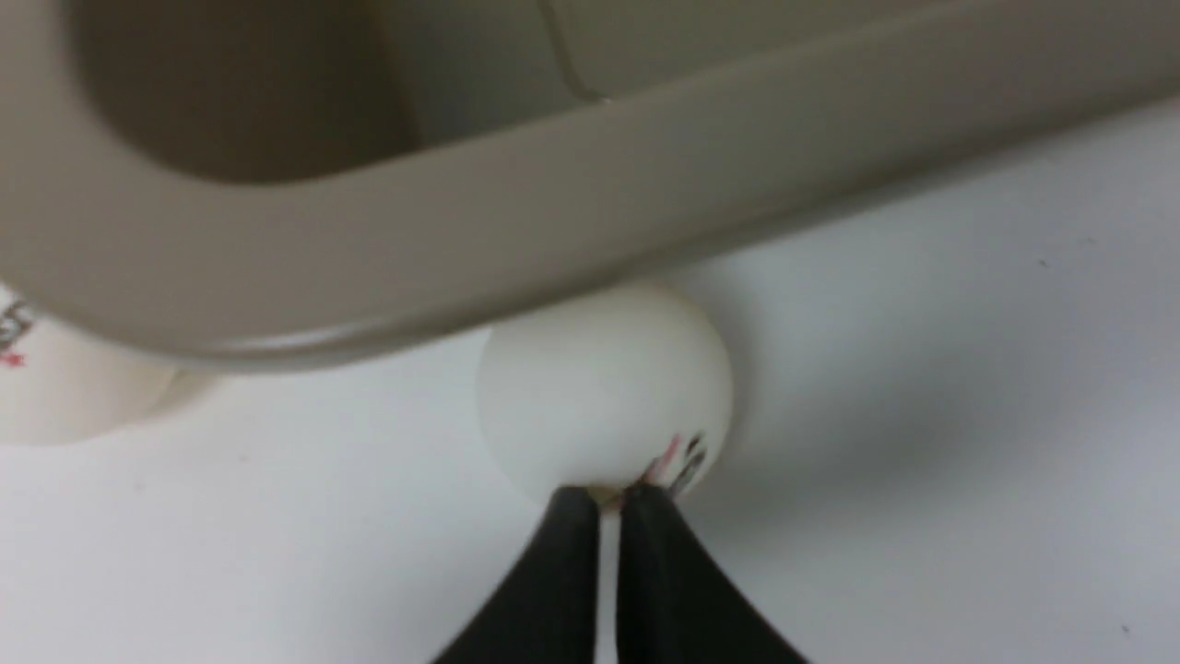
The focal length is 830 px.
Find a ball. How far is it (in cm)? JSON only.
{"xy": [604, 381], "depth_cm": 14.0}
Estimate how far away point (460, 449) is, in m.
0.154
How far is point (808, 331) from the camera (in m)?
0.160
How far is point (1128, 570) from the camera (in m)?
0.144
